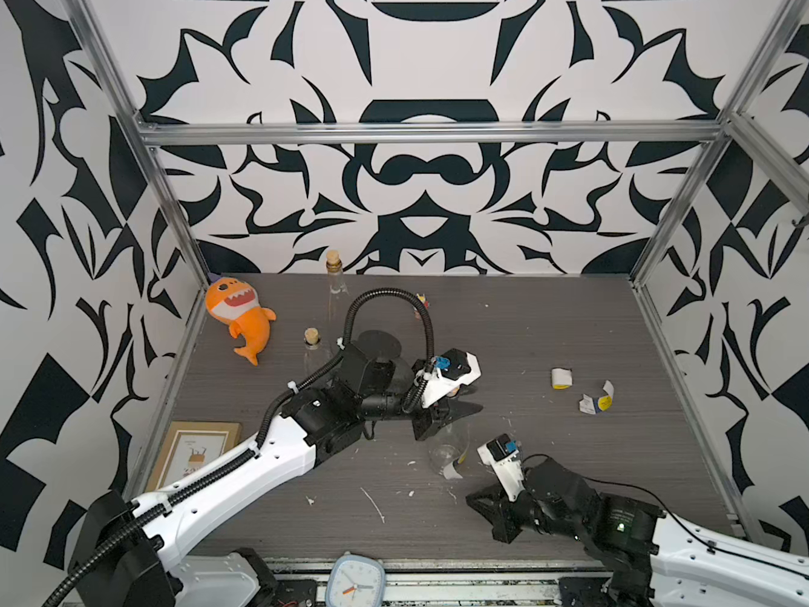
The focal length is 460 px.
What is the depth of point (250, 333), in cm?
106.4
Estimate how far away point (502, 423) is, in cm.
97.5
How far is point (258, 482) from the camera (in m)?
0.47
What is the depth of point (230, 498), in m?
0.45
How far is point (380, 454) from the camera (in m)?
0.92
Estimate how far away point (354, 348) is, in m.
0.55
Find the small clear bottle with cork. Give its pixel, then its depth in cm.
(312, 336), 76.5 cm
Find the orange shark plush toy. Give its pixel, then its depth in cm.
(245, 319), 106.1 cm
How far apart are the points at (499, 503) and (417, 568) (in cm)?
25.0
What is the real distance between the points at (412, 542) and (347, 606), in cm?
15.1
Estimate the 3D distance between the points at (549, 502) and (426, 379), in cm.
22.9
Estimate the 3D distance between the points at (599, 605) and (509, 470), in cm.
28.7
